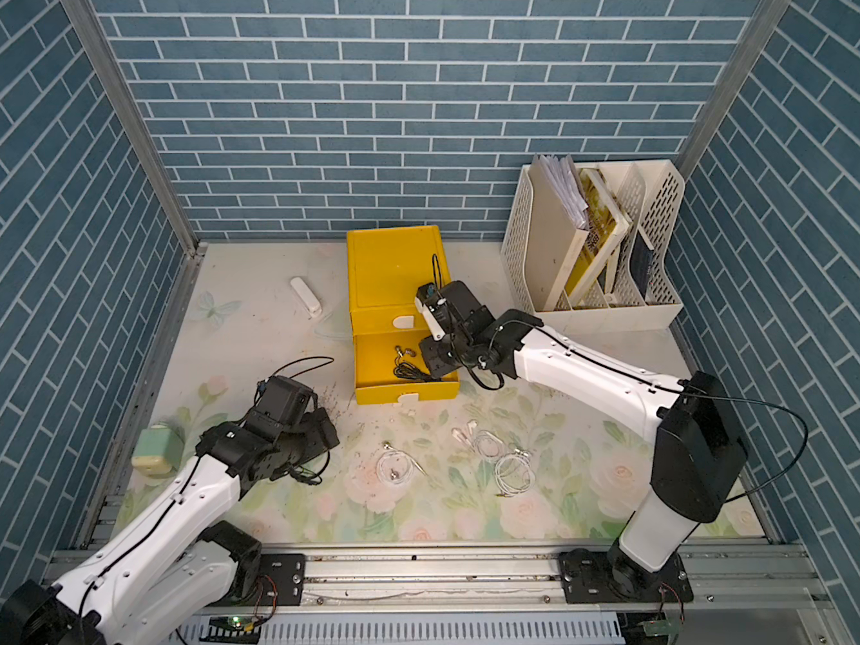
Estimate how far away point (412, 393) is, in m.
0.837
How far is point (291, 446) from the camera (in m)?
0.685
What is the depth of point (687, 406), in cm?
50.8
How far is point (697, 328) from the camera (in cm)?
106.6
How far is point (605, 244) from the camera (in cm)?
93.0
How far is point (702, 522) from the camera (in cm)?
47.5
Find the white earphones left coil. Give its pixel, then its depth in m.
(393, 465), 0.869 m
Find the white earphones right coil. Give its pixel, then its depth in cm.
(513, 473), 85.6 cm
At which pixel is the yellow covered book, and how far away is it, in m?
(607, 227), 0.917 m
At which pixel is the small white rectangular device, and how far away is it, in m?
(309, 298), 1.084 m
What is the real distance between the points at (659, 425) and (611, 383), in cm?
7.2
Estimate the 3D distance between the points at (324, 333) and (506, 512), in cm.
51.4
